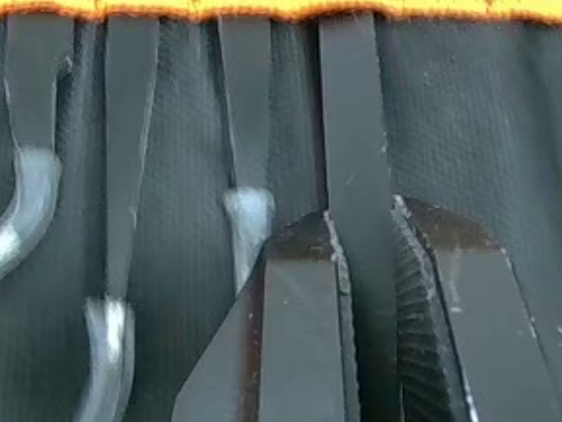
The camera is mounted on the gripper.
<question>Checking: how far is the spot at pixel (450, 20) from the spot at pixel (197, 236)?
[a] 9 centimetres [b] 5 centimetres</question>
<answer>b</answer>
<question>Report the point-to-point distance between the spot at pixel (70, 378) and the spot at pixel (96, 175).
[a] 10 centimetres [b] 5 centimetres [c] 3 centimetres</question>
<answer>c</answer>
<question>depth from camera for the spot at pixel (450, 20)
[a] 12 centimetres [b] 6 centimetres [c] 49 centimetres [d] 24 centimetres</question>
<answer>a</answer>
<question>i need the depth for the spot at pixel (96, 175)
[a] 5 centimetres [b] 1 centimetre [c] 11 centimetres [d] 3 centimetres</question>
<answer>c</answer>
